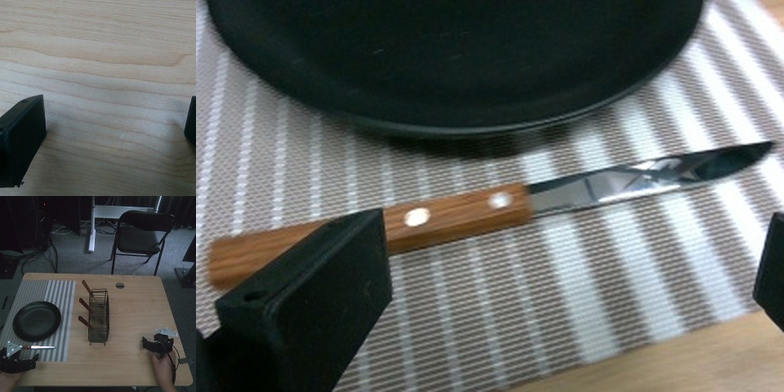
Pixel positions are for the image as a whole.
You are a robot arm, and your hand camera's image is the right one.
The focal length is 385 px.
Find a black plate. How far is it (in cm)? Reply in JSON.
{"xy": [454, 53], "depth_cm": 16.8}
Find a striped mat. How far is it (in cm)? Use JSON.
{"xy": [534, 292], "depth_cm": 12.5}
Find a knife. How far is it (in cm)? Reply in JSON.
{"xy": [490, 207], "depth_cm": 12.7}
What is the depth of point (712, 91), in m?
0.172
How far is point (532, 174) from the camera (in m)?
0.147
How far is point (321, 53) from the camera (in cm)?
15.5
